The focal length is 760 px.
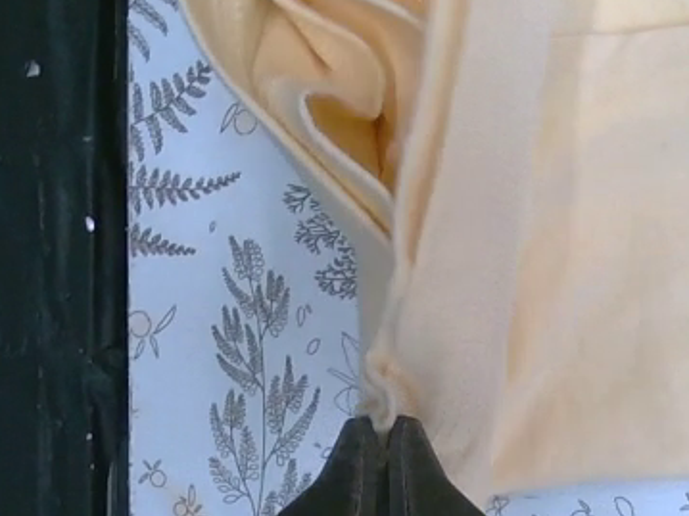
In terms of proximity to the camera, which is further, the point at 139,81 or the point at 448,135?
the point at 139,81

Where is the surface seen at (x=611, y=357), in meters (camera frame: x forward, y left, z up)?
(0.211, -0.077, -0.029)

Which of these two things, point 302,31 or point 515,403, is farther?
point 515,403

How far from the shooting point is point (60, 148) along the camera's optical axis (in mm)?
253

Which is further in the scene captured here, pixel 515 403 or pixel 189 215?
pixel 189 215

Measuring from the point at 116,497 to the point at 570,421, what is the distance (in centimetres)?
15.4

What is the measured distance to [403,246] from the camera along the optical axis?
161 millimetres

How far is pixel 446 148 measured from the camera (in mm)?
167

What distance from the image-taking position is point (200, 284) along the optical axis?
0.244 m

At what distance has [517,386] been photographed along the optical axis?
0.212m

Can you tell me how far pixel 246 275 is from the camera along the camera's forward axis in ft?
0.789

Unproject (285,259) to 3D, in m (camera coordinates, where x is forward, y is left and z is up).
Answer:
(0.238, 0.018, -0.001)

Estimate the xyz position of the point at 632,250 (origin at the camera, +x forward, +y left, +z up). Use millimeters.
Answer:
(209, -81, 2)

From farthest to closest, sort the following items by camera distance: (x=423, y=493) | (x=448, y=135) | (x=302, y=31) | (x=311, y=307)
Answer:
1. (x=311, y=307)
2. (x=302, y=31)
3. (x=448, y=135)
4. (x=423, y=493)

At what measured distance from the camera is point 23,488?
0.260m

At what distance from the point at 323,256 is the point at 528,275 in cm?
6.3

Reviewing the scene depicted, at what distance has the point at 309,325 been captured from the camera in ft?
0.777

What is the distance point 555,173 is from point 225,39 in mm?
93

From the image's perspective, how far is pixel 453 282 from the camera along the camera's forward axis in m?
0.162

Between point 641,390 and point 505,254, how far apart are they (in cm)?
7.8

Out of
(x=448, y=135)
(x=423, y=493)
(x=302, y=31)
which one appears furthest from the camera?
(x=302, y=31)

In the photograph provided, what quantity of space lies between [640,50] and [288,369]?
0.138 m
